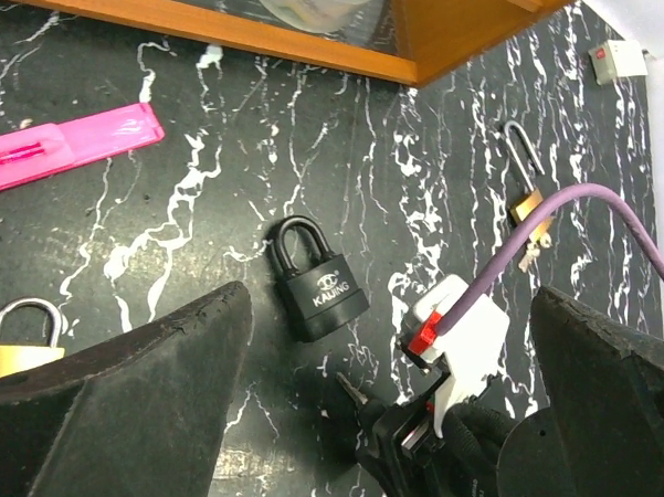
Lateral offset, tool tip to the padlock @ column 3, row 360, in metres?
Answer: For the padlock @ column 3, row 360: 0.198 m to the left.
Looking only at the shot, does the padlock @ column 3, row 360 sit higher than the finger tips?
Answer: No.
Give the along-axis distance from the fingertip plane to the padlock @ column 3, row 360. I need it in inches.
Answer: It's 0.9 in.
